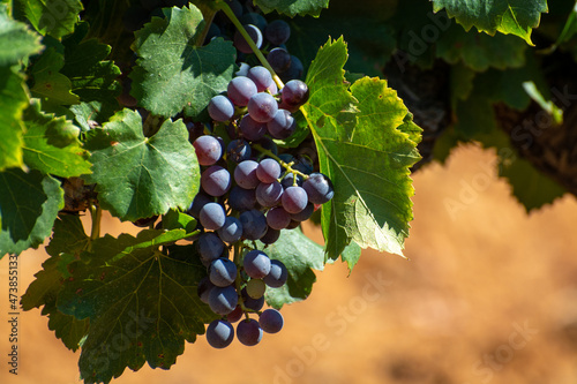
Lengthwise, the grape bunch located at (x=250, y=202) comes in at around 15.1 centimeters.
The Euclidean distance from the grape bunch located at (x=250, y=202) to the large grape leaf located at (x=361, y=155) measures 6.5 centimeters.
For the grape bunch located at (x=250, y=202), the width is 7.2 centimeters.
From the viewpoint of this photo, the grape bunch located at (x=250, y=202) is 52.4 centimeters away.
